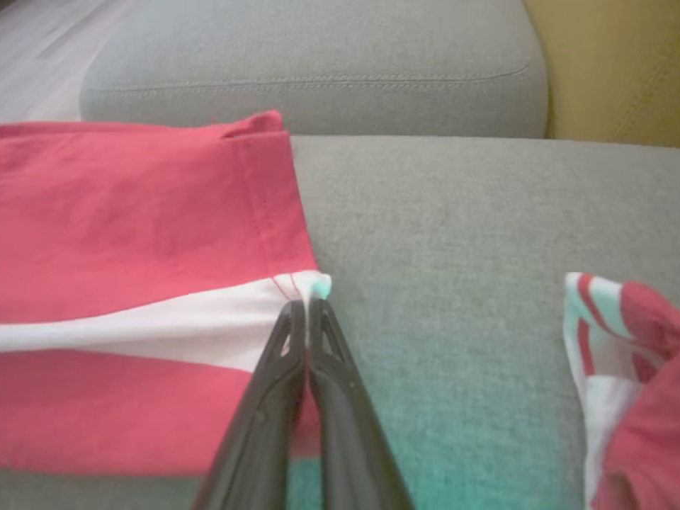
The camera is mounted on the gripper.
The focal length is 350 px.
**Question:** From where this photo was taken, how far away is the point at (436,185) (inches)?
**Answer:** around 7.8 in

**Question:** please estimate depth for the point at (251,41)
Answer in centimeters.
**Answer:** around 38.2 cm

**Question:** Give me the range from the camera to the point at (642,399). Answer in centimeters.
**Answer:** around 9.1 cm

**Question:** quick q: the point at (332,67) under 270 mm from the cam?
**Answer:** no

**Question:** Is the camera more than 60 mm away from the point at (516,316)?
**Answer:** yes

